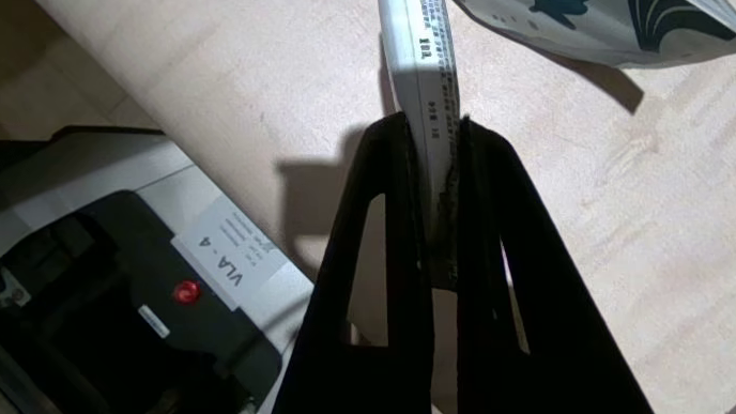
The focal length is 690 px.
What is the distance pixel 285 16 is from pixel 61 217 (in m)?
0.633

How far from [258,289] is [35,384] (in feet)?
0.992

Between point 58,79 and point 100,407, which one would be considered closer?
point 100,407

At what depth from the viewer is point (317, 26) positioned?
0.232 meters

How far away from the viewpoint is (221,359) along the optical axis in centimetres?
78.2

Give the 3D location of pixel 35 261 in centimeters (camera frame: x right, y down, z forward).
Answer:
(-38.8, 6.2, 81.2)

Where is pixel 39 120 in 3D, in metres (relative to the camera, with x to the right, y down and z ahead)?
(-0.503, -0.134, 1.049)

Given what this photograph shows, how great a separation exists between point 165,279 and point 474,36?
0.622 m

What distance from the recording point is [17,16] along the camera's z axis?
1.046m

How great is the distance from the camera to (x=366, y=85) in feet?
0.763

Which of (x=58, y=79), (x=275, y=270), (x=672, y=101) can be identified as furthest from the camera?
(x=58, y=79)

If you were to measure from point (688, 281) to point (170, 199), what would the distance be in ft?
2.071

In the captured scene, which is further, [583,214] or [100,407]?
[100,407]

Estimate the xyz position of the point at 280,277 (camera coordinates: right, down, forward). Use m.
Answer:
(-0.096, 0.076, 0.772)

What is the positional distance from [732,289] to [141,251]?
2.174 feet

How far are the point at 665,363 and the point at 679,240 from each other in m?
0.042

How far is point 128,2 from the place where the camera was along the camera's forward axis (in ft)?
0.776

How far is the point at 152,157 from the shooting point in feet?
2.519

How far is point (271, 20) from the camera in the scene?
23.3 cm

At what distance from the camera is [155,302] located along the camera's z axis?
78.0 centimetres

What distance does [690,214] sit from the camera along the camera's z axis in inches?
9.11

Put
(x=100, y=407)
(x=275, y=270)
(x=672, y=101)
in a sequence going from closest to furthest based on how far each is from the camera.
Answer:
(x=672, y=101), (x=100, y=407), (x=275, y=270)

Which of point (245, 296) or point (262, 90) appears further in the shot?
point (245, 296)
